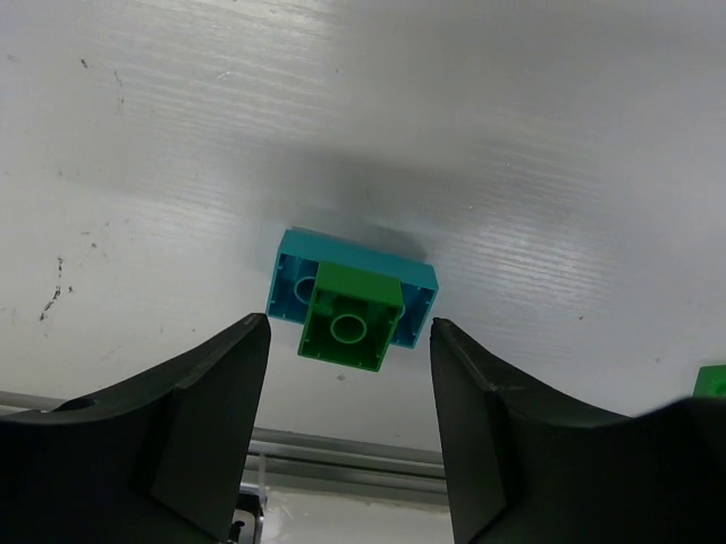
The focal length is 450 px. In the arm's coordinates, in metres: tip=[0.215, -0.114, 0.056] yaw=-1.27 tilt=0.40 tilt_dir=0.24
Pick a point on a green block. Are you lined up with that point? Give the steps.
Green block: pixel (356, 305)
Spot straight below the gripper: (345, 311)
Offset right in the picture ≈ 0.004 m
Offset up in the picture ≈ 0.001 m
Picture right, in the arm's axes = (cos(yaw), sin(yaw)) = (cos(-1.27), sin(-1.27)) = (0.296, -0.955)
Picture up, in the arm's axes = (-sin(yaw), cos(yaw)) = (0.955, 0.296)
Move = offset right × picture right + offset up × picture up = 0.004 × (0.296, -0.955) + 0.001 × (0.955, 0.296) = (0.002, -0.004) m
Goal = tip + move = (0.215, -0.114) + (0.002, -0.004) = (0.217, -0.118) m
Distance to move = √(0.002² + (-0.004)²) = 0.004 m
Lined up (within 0.02 m)? 0.004 < 0.02, so yes
